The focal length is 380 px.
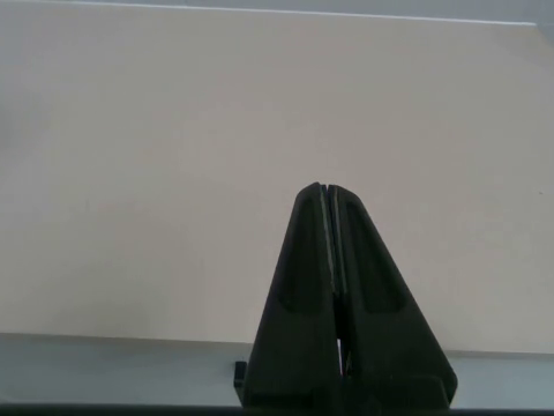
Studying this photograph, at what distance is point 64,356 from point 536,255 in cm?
45.4

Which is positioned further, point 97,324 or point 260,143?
point 260,143

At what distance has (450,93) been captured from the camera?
0.539 m

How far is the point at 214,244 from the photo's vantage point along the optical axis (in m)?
0.374

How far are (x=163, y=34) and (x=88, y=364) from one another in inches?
19.78

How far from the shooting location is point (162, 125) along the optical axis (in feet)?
1.567

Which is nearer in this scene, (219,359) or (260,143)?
(219,359)

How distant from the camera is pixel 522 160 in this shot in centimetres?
45.1

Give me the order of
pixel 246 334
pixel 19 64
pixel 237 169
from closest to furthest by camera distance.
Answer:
1. pixel 246 334
2. pixel 237 169
3. pixel 19 64

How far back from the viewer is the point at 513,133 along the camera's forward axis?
0.484 meters

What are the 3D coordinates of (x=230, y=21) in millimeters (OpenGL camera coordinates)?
(-79, 320, -649)

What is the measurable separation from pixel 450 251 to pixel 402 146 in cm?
15.5

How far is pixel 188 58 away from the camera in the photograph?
0.573 m

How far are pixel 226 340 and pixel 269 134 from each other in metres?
0.255

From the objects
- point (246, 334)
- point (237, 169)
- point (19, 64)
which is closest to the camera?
point (246, 334)

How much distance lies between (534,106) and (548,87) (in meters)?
0.064

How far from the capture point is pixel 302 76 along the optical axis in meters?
0.551

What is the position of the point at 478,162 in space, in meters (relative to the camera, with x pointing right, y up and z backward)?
(0.248, 0.056, -0.449)

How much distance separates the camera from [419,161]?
449 millimetres

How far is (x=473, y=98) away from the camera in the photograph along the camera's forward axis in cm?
53.2

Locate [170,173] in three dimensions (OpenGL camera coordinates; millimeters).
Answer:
(-118, 38, -427)

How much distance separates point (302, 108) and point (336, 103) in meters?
0.048
